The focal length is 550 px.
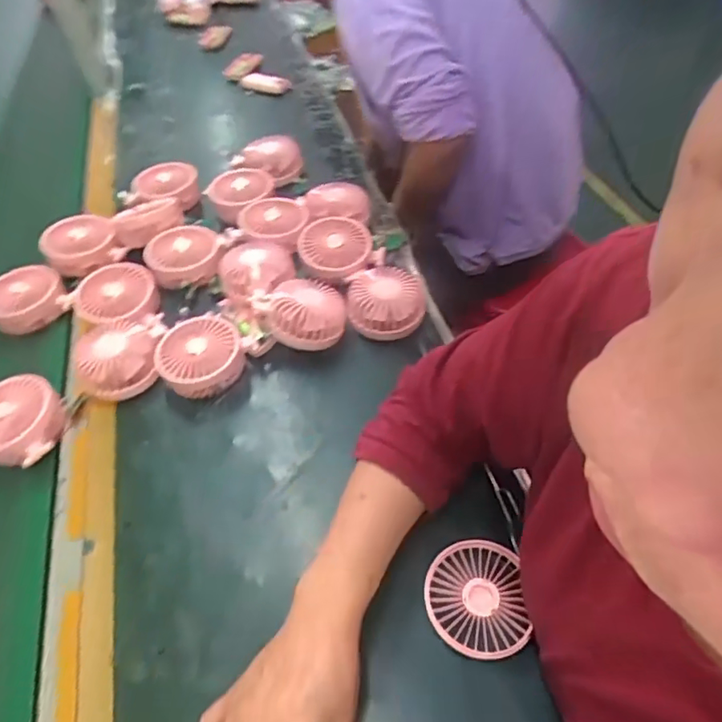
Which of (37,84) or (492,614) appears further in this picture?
(37,84)

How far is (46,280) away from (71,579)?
1.274 ft

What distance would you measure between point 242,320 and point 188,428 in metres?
0.14

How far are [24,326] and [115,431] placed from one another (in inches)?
8.44

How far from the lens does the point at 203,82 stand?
106.9 cm

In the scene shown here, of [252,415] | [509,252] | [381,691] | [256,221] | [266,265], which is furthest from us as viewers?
[509,252]

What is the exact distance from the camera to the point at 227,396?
59.0 centimetres

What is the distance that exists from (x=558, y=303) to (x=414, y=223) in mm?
637

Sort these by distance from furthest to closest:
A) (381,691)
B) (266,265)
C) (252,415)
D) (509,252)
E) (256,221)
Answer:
(509,252) → (256,221) → (266,265) → (252,415) → (381,691)

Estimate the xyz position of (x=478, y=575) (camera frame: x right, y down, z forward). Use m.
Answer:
(0.098, 0.179, 0.459)

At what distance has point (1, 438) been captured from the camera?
0.54m

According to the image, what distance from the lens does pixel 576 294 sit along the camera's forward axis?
0.29m

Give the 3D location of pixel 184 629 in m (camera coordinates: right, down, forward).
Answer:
(-0.141, 0.213, 0.439)

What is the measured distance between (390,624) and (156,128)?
0.99m

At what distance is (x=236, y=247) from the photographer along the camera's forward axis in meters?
0.67

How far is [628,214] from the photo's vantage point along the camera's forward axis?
5.552 feet

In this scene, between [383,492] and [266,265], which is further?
[266,265]

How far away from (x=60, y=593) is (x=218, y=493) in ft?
0.49

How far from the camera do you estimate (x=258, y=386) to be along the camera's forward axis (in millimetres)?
605

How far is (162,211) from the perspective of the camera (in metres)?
0.70

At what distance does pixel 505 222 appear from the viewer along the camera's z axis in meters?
0.86

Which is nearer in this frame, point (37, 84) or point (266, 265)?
point (266, 265)

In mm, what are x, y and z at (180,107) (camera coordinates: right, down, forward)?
(-337, -474, 1033)
